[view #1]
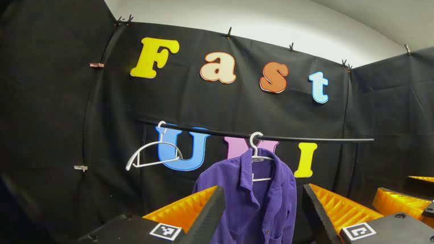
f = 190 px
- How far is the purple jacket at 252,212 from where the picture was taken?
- 56.8cm
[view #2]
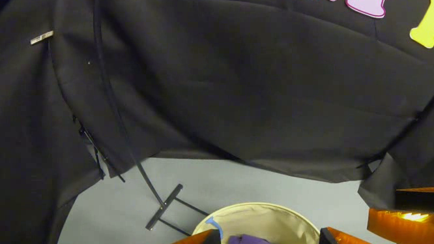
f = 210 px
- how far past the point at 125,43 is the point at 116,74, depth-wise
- 11.2cm
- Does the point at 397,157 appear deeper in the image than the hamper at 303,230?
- yep
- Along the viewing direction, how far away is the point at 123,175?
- 113.1cm
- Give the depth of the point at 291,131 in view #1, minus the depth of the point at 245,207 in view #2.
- 61.5cm
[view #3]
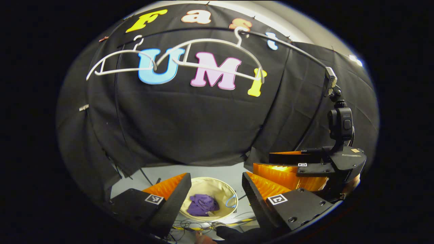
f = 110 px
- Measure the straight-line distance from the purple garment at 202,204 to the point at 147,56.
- 121.3cm
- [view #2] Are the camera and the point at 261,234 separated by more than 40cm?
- yep
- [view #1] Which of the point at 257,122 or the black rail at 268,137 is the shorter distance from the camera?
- the black rail at 268,137
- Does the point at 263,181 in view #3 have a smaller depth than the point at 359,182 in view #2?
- yep
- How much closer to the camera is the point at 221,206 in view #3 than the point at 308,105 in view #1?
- 63.3cm
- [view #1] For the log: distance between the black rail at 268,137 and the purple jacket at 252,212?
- 31.4cm
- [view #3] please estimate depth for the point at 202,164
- 114.4cm
